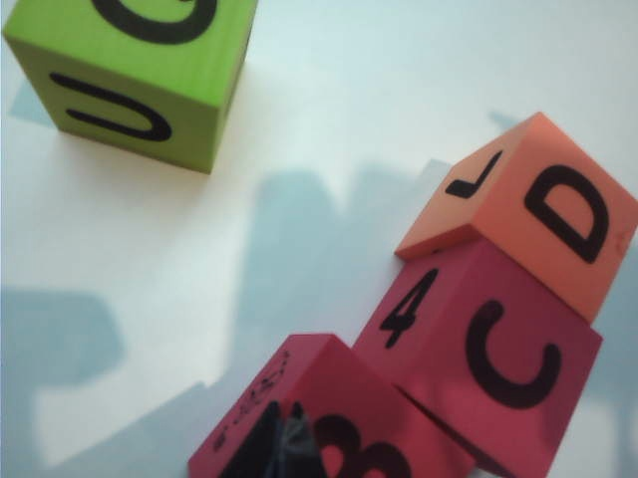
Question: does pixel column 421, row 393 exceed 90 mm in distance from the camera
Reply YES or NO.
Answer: YES.

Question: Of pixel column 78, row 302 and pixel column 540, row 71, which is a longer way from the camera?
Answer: Pixel column 540, row 71 sits farther back.

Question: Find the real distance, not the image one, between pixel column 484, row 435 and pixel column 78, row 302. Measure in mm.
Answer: My estimate is 124 mm.

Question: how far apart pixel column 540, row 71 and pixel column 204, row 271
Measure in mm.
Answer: That's roughly 186 mm.

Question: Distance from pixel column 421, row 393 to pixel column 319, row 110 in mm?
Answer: It's about 115 mm.

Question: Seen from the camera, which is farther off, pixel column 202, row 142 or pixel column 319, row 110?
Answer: pixel column 319, row 110

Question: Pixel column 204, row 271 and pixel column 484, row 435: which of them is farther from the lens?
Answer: The farther one is pixel column 204, row 271.

